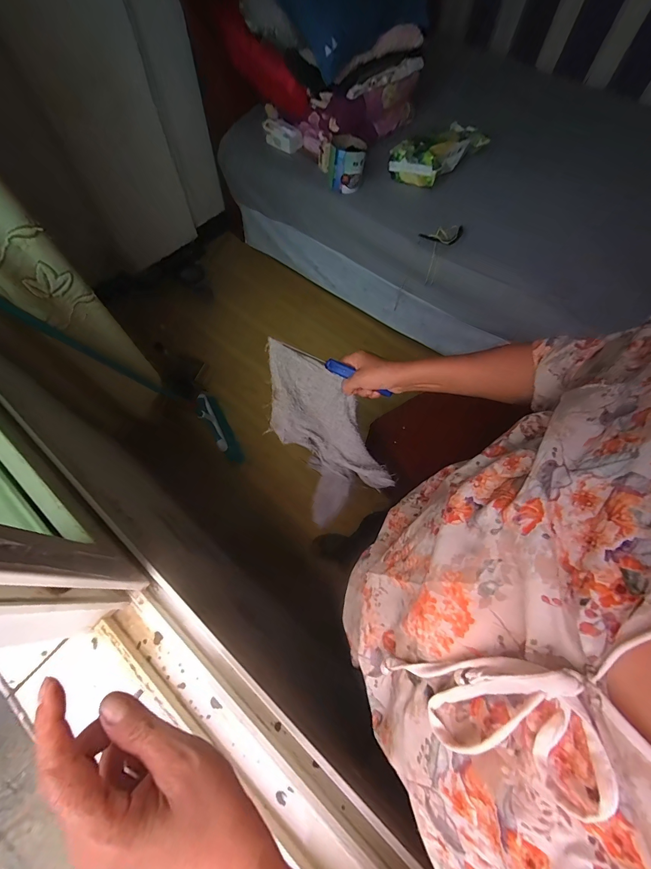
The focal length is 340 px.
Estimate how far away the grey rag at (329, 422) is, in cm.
60.9
